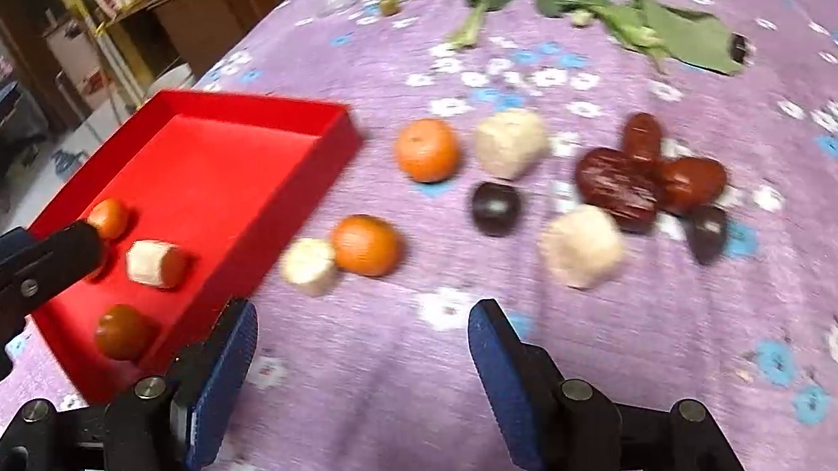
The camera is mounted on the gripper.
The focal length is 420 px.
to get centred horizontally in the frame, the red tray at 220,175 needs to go right.
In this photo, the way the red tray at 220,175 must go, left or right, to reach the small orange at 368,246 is right.
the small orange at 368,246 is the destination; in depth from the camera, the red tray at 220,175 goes closer
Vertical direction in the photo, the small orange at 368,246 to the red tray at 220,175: up.
